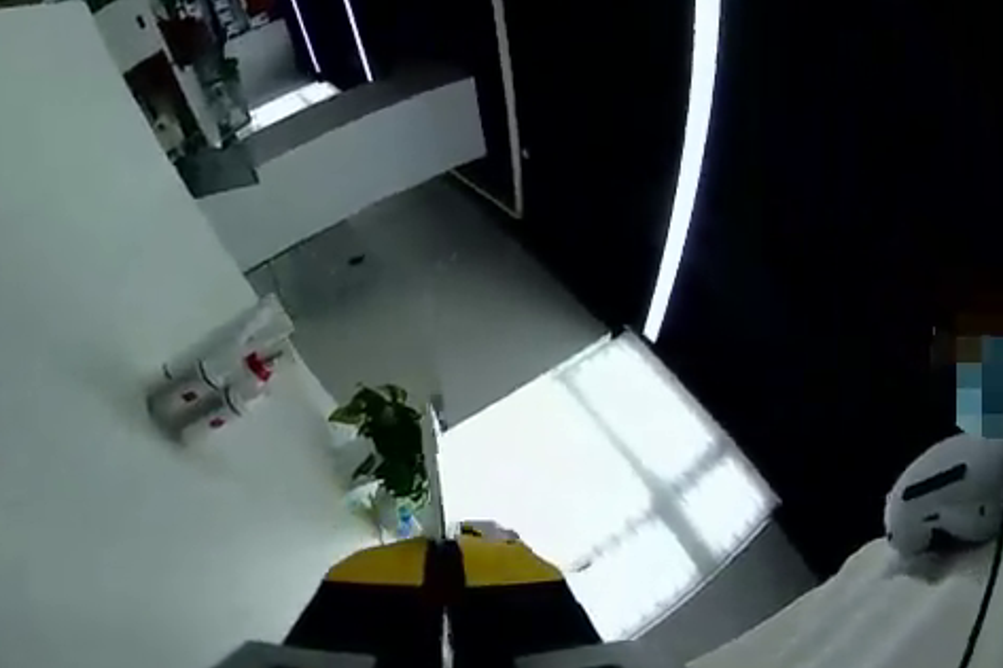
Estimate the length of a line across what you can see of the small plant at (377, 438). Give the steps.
Physical size: about 29.4 cm
Endpoints: (372, 390), (382, 487)
Apparent size = sqrt((382 - 372)^2 + (487 - 390)^2) = 98 px
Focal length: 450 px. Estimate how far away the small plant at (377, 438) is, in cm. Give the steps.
Depth = focal length * physical size / apparent size = 450 * 29.4 / 98 = 135.0 cm
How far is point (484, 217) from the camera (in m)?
4.003
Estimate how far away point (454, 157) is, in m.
3.330
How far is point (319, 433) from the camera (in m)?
1.270
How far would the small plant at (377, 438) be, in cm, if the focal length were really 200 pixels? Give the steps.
Depth = focal length * physical size / apparent size = 200 * 29.4 / 98 = 60.0 cm
